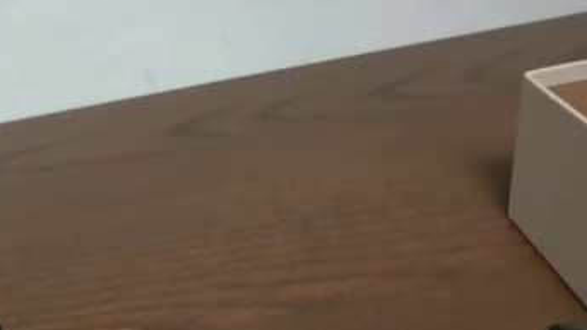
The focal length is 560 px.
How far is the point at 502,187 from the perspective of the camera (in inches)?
15.53

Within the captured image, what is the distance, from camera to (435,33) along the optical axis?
24.22 inches

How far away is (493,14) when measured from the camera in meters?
0.616

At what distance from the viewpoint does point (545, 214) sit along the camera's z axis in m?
0.321

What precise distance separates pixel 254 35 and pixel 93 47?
16.6cm

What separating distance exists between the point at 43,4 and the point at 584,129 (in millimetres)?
482

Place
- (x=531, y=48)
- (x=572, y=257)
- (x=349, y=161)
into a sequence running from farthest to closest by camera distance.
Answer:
(x=531, y=48)
(x=349, y=161)
(x=572, y=257)

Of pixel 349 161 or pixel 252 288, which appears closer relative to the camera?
pixel 252 288

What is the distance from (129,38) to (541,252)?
427 mm

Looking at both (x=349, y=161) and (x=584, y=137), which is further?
(x=349, y=161)

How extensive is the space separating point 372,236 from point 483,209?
0.255 feet

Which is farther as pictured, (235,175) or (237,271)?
(235,175)

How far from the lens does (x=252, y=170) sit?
450mm

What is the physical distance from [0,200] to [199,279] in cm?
21.8

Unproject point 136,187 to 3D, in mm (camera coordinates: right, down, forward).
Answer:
(-129, 18, 449)

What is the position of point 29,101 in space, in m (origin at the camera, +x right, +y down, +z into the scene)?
(-0.282, -0.068, 0.577)

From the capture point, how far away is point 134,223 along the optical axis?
0.408m

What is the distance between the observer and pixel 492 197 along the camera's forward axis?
387mm

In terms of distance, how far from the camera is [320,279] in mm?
340

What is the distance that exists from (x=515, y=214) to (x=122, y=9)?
40.7cm

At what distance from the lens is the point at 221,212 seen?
0.406 m

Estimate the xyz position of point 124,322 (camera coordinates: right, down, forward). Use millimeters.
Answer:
(-101, 94, 327)

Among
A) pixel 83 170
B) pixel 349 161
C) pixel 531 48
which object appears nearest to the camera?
pixel 349 161
